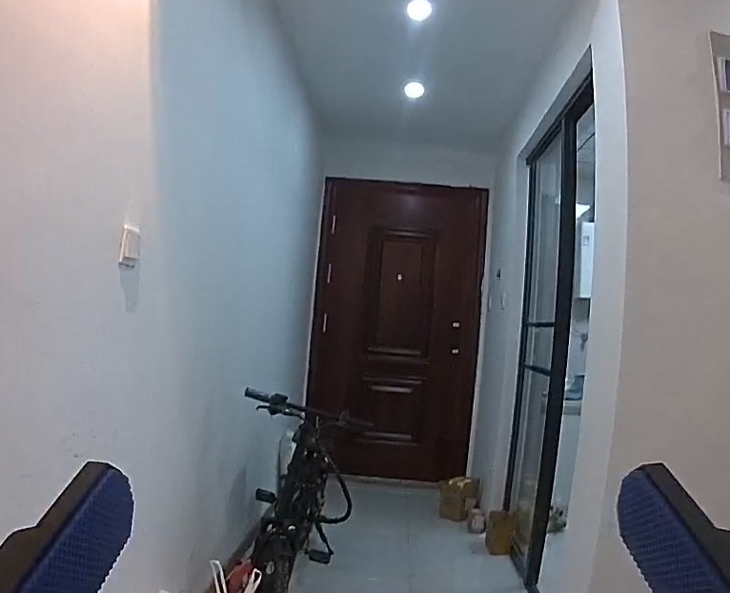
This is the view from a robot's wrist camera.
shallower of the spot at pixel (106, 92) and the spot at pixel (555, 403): the spot at pixel (106, 92)
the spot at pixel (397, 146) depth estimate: 4.2 metres
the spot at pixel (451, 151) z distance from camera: 4.2 metres
